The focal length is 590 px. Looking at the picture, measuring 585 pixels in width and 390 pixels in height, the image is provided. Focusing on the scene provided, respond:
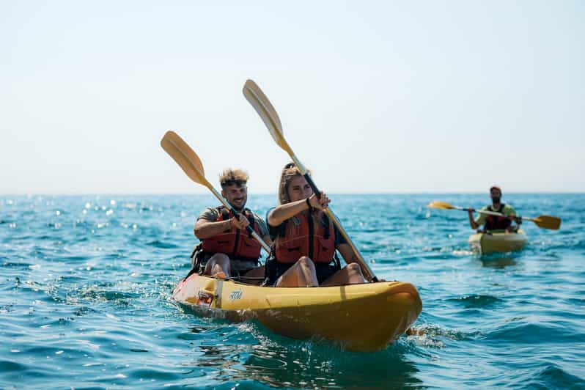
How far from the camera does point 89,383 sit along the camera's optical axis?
3756mm

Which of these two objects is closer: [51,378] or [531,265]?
[51,378]

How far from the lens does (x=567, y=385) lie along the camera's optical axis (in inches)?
153

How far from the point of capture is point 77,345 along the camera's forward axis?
15.1ft

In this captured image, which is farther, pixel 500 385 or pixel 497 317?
pixel 497 317

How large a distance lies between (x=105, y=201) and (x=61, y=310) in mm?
73897

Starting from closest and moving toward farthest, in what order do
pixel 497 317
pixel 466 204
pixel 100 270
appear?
pixel 497 317 → pixel 100 270 → pixel 466 204

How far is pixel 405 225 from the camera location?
22.4 meters

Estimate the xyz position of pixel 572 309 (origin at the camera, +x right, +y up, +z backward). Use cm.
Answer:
(305, -125, -648)

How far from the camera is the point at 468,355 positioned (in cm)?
475

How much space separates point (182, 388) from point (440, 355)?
2.11 metres

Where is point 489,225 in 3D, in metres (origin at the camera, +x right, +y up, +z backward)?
(4.26, -0.66, -12.87)

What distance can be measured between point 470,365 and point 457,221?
22.0 metres

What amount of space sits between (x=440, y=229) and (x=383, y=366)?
53.7 ft

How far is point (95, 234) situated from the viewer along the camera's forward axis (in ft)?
55.3

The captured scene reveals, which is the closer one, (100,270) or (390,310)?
(390,310)

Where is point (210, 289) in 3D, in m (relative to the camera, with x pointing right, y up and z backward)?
(-0.80, -0.93, -5.82)

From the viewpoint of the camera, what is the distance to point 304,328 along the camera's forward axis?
14.8 ft

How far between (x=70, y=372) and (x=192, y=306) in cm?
209

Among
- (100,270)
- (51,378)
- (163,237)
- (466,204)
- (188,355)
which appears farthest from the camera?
(466,204)

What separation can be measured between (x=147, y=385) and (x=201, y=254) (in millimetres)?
3011

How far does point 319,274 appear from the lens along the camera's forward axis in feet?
16.6

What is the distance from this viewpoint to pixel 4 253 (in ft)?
36.0
